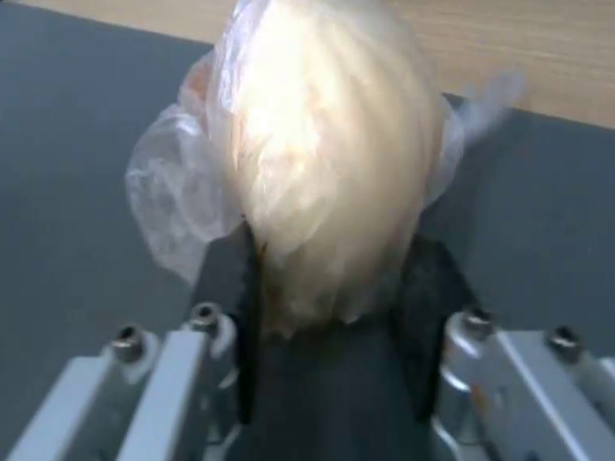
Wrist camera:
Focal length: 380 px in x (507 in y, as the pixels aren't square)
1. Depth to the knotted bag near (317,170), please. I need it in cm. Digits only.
9.7
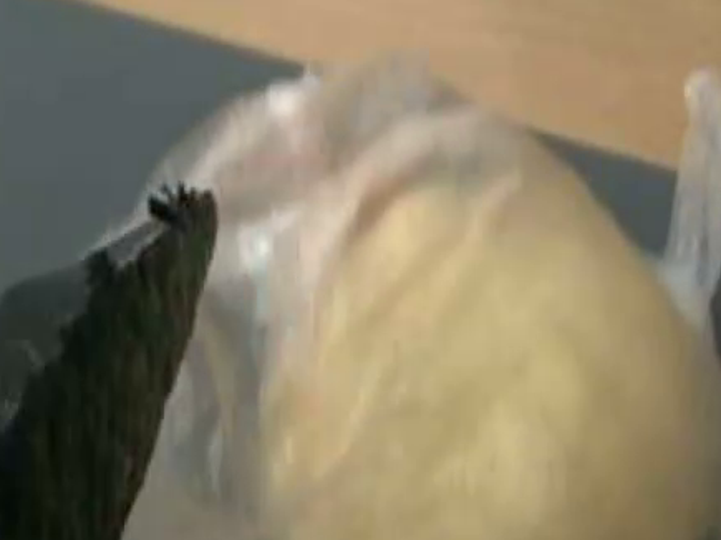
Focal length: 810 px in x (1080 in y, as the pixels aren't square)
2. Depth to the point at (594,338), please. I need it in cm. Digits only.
11.9
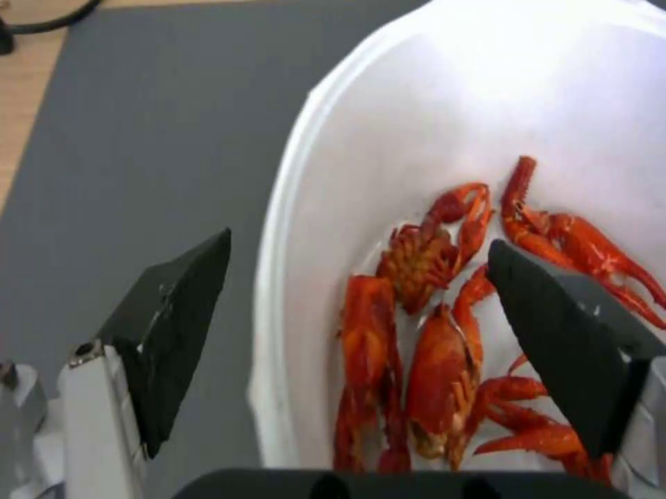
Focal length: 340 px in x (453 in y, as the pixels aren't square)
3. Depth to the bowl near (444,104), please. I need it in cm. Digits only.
18.1
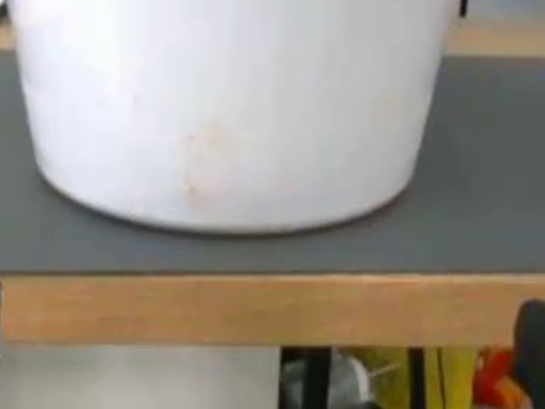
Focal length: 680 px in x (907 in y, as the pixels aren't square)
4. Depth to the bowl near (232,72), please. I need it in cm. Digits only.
26.4
